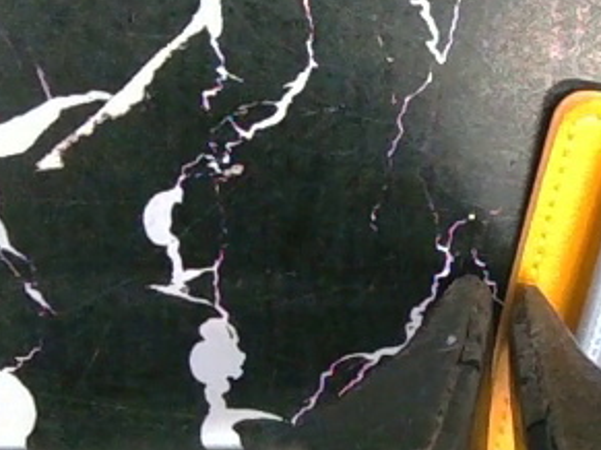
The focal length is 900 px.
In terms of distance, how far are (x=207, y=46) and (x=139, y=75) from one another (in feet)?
0.033

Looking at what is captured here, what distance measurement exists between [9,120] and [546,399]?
0.274 feet

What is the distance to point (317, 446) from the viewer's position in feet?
0.273

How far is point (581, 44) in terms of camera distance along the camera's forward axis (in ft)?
0.418

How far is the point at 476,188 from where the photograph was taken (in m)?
0.139

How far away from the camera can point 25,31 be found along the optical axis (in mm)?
127

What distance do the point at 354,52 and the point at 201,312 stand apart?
0.160 ft

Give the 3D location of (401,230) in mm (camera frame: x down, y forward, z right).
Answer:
(1, 142, 16)

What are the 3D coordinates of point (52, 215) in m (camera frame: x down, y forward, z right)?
(-0.001, 0.140, -0.034)

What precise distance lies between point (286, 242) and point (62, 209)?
32 millimetres

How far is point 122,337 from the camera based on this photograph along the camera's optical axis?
0.150m

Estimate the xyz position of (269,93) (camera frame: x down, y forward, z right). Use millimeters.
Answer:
(-19, 132, -4)

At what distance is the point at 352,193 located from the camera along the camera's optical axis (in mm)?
139

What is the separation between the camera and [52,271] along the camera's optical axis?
0.474 feet

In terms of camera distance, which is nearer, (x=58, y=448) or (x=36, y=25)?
(x=36, y=25)

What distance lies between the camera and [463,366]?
0.347 feet

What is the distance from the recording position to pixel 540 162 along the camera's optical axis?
136mm

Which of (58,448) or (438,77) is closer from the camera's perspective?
(438,77)

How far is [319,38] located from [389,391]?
0.178ft
